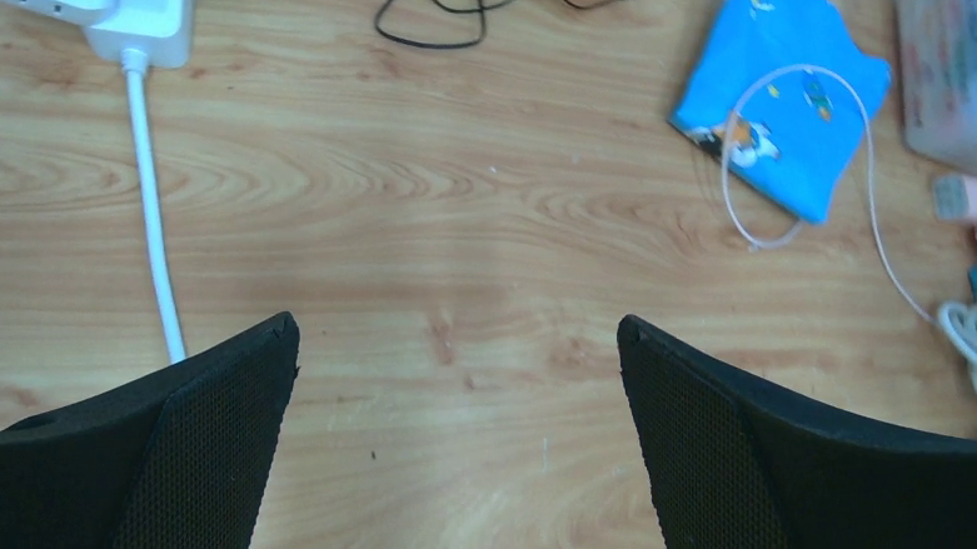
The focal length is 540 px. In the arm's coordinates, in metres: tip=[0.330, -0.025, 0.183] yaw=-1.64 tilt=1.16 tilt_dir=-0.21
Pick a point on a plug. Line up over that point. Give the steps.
Plug: pixel (146, 26)
Spot straight below the gripper: (362, 361)
Offset right in the picture ≈ -0.127 m
Offset up in the picture ≈ 0.161 m
Picture right, in the arm's axes = (cos(yaw), sin(yaw)) = (cos(-1.64), sin(-1.64)) = (-0.069, -0.998)
Picture up, in the arm's axes = (-sin(yaw), cos(yaw)) = (0.998, -0.069)
Move = offset right * picture right + offset up * picture up = -0.127 * (-0.069, -0.998) + 0.161 * (0.998, -0.069) = (0.169, 0.116) m
New position = tip + move = (0.330, -0.025) + (0.169, 0.116) = (0.499, 0.091) m
Distance to move = sqrt(0.169^2 + 0.116^2) = 0.205 m
Lined up before the move (within 0.02 m)? 0.205 >= 0.02, so no
